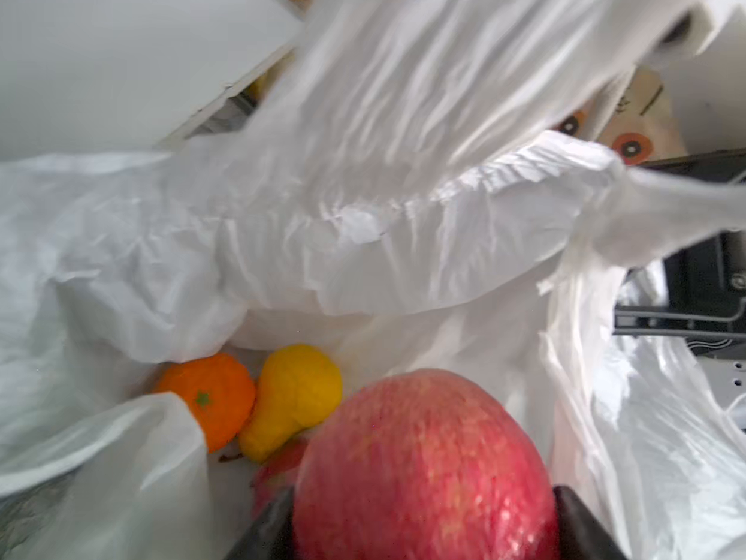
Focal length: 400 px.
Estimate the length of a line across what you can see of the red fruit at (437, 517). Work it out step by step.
Real size ~ 5.0 cm
Edges: (293, 517), (555, 517)
Size in pixels = 555 - 293 = 262 px
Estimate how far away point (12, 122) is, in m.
0.17
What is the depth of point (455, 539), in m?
0.07
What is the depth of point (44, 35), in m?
0.20
